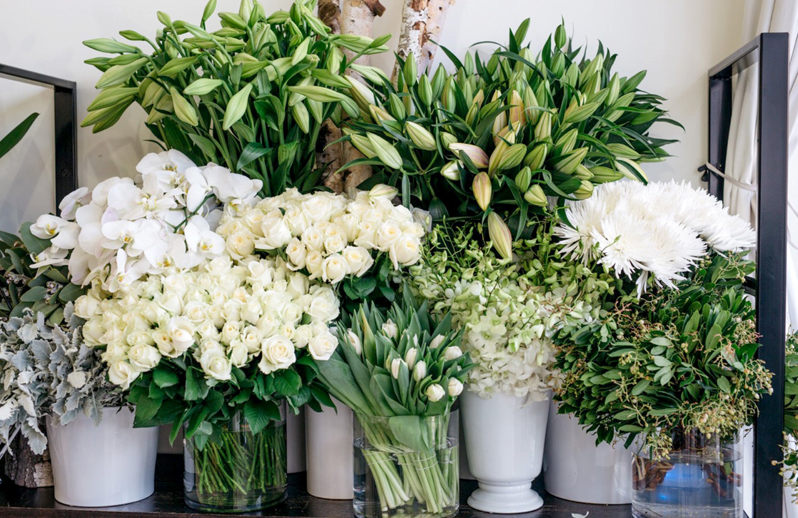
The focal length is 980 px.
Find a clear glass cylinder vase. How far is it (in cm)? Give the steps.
Pixel: (237, 467)
Endpoints: (184, 493), (285, 444)
Size in the image = √((285 − 184)² + (493 − 444)²) = 112 px
Physical size ≈ 16.0 cm
Depth = focal length × physical size ÷ size in the image = 980 × 16.0 ÷ 112 = 140.0 cm
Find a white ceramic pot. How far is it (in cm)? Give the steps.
Pixel: (504, 451)
Endpoints: (499, 393), (509, 511)
Size in the image = √((509 − 499)² + (511 − 393)²) = 118 px
Physical size ≈ 17.0 cm
Depth = focal length × physical size ÷ size in the image = 980 × 17.0 ÷ 118 = 141.2 cm
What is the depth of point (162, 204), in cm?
136.5
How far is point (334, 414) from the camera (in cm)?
143.1
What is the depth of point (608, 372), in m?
1.289
